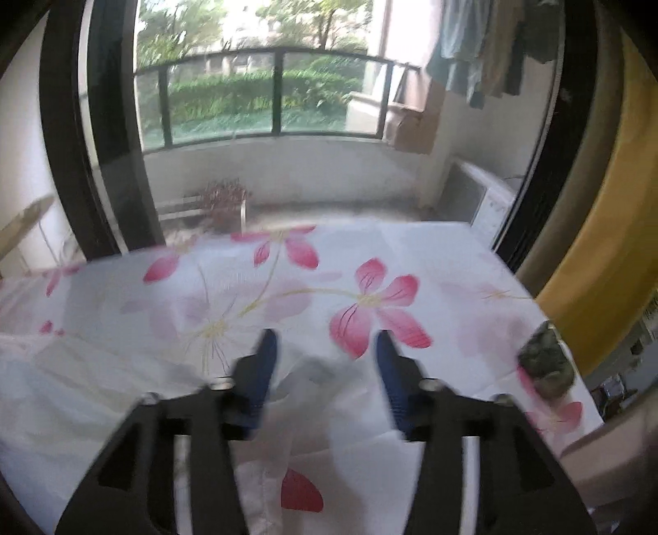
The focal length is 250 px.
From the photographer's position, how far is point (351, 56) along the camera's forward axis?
1180 mm

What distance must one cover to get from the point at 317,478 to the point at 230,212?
5.017 feet

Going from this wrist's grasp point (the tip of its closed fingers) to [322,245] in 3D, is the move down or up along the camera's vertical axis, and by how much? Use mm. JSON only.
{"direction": "up", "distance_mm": 65}

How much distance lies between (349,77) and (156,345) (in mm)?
1770

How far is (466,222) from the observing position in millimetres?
1564

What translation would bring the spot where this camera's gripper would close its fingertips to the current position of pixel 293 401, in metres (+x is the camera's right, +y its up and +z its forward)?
(-0.023, -0.049, 0.023)

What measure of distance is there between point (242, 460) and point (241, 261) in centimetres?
18.4

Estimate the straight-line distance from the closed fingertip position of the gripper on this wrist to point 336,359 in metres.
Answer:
0.054

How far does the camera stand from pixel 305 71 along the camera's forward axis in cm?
121.0

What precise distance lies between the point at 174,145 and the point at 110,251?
1.471m

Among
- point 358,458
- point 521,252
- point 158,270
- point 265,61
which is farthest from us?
point 265,61

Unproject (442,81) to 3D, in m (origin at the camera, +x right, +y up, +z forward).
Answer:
(0.523, 0.867, 0.817)

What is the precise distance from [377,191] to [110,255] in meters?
1.726

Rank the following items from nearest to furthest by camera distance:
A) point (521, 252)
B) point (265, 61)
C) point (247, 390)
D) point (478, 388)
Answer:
point (247, 390)
point (478, 388)
point (521, 252)
point (265, 61)

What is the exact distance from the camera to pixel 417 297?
221 mm

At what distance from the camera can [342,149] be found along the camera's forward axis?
1.492 meters

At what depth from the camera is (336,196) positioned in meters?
1.721

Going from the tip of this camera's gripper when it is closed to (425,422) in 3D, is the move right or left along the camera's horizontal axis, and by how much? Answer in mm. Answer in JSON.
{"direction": "right", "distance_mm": 30}

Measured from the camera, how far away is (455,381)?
0.528 feet

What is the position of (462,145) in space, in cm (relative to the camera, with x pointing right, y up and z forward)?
(101.6, 95.7, 152.6)

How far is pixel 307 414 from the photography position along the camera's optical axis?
146 mm

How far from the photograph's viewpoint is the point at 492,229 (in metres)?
1.313

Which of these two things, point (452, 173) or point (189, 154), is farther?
point (452, 173)

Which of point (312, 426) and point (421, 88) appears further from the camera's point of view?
point (421, 88)

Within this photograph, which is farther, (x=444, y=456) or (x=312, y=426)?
(x=312, y=426)

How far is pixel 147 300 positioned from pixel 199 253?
0.257 feet

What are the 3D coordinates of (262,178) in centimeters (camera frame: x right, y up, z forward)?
(-41.0, 60.5, 151.0)
